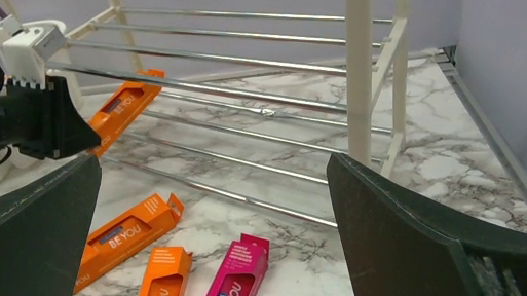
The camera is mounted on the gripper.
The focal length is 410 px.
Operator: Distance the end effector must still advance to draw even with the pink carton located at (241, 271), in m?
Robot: Estimated 0.058 m.
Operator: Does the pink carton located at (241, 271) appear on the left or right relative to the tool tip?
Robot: Pretty sure it's right.
